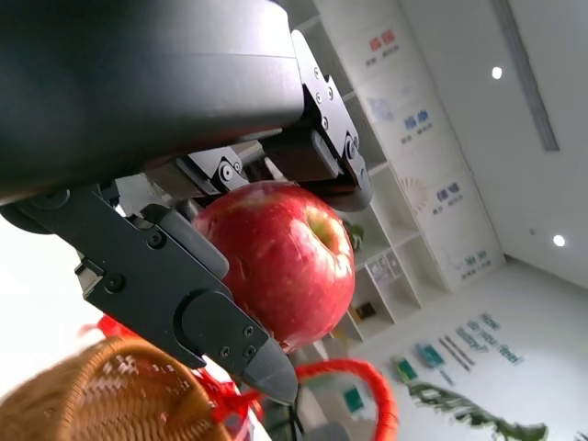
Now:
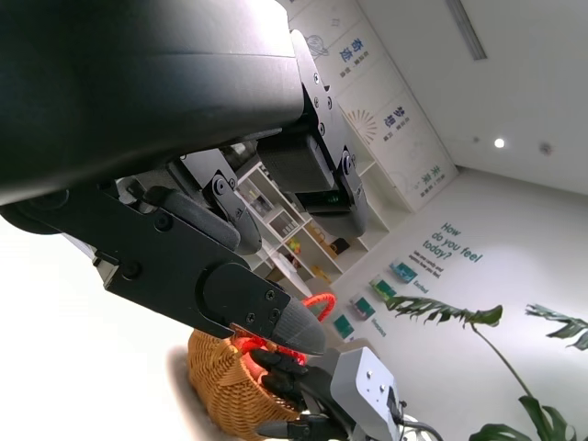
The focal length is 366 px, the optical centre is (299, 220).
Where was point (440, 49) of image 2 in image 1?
[508, 133]
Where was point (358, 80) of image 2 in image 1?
[418, 149]
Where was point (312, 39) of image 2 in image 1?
[379, 102]
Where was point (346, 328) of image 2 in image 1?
[356, 403]
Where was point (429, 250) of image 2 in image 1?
[462, 338]
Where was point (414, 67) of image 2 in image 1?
[478, 147]
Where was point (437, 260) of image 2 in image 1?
[470, 351]
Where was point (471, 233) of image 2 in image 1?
[512, 331]
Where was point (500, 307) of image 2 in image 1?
[543, 426]
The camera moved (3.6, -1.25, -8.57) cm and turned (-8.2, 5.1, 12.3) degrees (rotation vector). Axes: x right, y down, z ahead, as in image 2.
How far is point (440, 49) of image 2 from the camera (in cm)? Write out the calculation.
Same point in image 1: (508, 133)
Lens distortion: small
Corrected for the turn = (508, 133) rotated by (8.2, -5.1, -12.3) degrees = (448, 40)
Disparity in y = 40 − 49 = -9 px, too small to triangulate
Estimated depth ≈ 294.0 cm
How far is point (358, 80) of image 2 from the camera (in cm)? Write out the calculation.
Same point in image 1: (418, 149)
Lens distortion: small
Corrected for the turn = (418, 149) rotated by (8.2, -5.1, -12.3) degrees = (364, 74)
Disparity in x = 364 − 358 = 6 px, too small to triangulate
Estimated depth ≈ 362.0 cm
